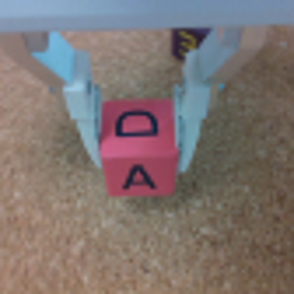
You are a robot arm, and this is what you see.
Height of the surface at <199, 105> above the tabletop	94 mm
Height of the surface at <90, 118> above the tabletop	90 mm
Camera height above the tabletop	211 mm
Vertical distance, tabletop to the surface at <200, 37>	35 mm
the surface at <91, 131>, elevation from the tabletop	81 mm
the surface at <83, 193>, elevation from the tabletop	0 mm
